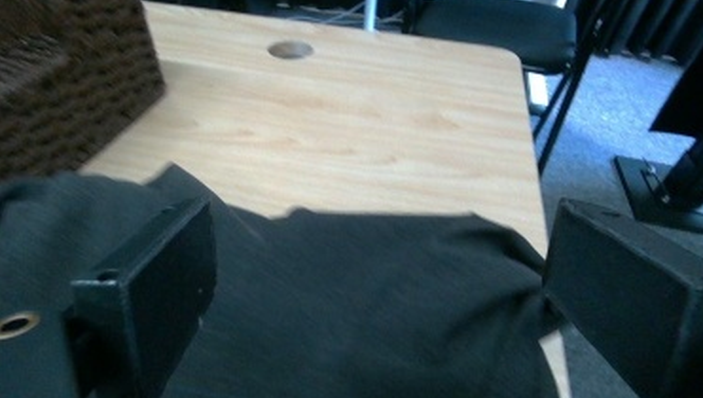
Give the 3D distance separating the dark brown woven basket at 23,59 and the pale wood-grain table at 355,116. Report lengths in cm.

Straight line: 23.3 centimeters.

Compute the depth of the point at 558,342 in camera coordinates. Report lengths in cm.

20.7 centimeters or so.

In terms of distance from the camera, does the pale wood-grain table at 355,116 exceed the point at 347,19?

no

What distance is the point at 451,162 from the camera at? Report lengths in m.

The point at 451,162 sits about 0.317 meters away.

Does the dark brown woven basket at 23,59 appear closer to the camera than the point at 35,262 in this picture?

no

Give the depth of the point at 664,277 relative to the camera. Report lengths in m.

0.067 meters or so.

